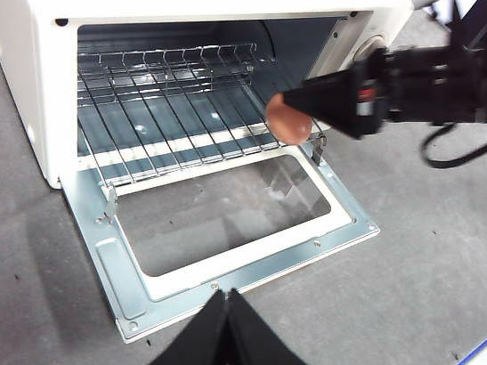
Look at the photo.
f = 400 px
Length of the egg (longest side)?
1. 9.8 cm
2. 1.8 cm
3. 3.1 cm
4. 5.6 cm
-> 4. 5.6 cm
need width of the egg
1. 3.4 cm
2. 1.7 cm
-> 1. 3.4 cm
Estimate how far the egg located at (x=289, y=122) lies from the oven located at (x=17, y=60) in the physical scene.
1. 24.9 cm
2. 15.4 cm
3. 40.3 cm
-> 1. 24.9 cm
